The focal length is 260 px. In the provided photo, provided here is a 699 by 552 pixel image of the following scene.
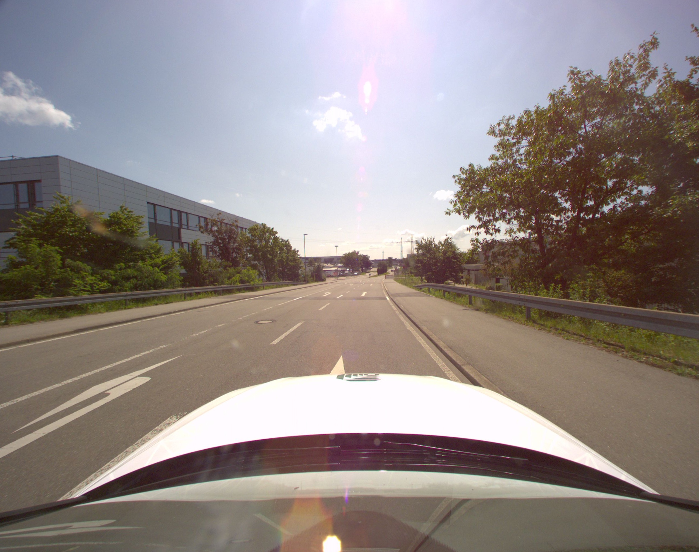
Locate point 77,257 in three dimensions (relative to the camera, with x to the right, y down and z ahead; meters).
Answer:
(-12.61, -0.78, 11.92)

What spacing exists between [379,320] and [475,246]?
7583 mm

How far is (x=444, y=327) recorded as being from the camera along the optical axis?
22.5 feet

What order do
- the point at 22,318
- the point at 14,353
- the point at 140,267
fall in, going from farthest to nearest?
the point at 140,267 > the point at 22,318 > the point at 14,353

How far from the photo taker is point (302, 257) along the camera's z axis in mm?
43421

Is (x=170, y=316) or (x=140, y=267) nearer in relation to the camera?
(x=170, y=316)

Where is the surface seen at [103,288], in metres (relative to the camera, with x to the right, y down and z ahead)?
(-11.43, 0.65, 11.91)

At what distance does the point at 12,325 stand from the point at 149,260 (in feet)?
27.7

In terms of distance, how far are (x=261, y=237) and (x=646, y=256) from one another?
34301mm

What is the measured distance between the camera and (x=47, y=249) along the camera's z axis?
9.90 meters

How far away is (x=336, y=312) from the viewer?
35.3ft

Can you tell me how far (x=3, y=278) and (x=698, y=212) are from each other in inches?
879

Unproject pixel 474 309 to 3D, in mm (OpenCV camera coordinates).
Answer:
(4339, 1254, 9445)

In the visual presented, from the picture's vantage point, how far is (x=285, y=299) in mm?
16775

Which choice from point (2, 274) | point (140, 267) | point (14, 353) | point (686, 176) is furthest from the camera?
point (140, 267)

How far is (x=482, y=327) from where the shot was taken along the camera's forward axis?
258 inches

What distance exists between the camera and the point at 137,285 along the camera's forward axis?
13885mm

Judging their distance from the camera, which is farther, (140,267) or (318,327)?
(140,267)

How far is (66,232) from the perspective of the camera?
1165 centimetres

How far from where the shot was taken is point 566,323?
5949 mm

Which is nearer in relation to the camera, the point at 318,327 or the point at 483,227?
the point at 318,327

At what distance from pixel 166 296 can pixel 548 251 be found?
20.2m

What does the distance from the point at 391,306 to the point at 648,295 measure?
8.43 m
